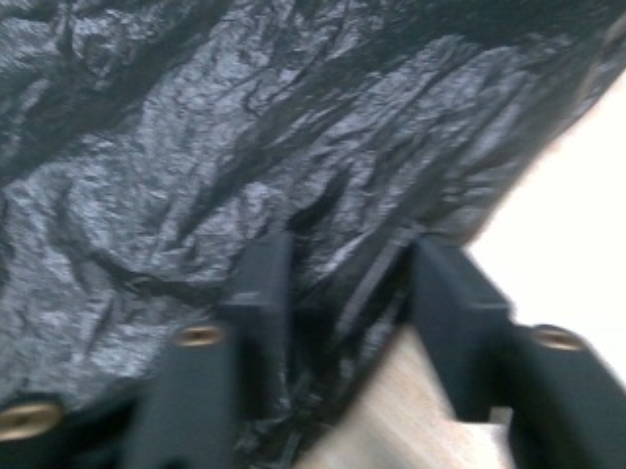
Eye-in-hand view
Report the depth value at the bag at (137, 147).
0.160 m

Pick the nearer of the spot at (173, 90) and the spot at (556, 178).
the spot at (556, 178)

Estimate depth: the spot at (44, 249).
0.134 m

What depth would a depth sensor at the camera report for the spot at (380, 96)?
0.159 m

